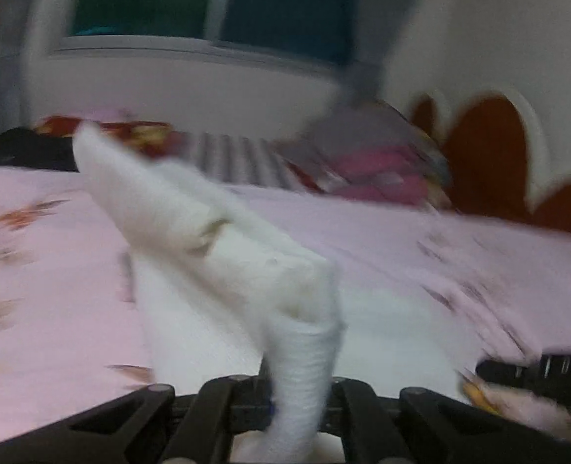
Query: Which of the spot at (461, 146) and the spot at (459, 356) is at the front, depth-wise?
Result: the spot at (459, 356)
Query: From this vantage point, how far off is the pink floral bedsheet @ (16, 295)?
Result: 0.25 metres
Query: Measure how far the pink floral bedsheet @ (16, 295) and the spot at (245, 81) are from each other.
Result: 1.68 metres
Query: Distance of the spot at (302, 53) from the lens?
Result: 1.74 metres
